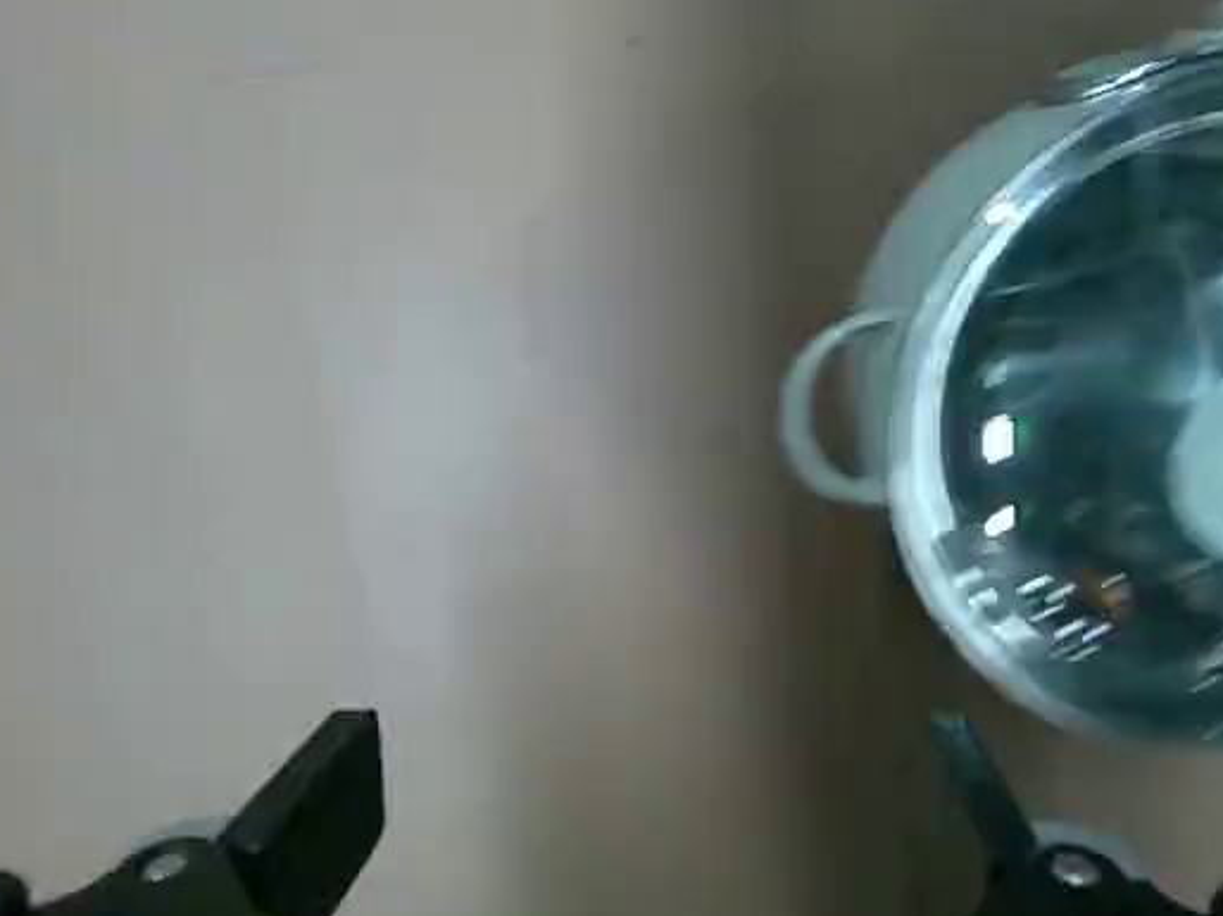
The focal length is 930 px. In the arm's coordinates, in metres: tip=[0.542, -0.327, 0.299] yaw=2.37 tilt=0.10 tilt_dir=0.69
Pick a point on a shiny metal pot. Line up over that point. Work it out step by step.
Shiny metal pot: pixel (1148, 343)
Spot straight below the gripper: (705, 395)
Error right in the picture ≈ 0.170 m
Error up in the picture ≈ 0.036 m
Picture right, in the arm's axes = (cos(yaw), sin(yaw)) = (cos(2.37), sin(2.37)) = (-0.717, 0.697)
Picture up, in the arm's axes = (-sin(yaw), cos(yaw)) = (-0.697, -0.717)
Move = error right · picture right + error up · picture up = 0.170 · (-0.717, 0.697) + 0.036 · (-0.697, -0.717) = (-0.147, 0.093) m
Goal = tip + move = (0.542, -0.327) + (-0.147, 0.093) = (0.395, -0.234) m
Length of the move = √((-0.147)² + 0.093²) = 0.174 m
Lined up before moving (within 0.02 m)? 0.174 ≥ 0.02, so no
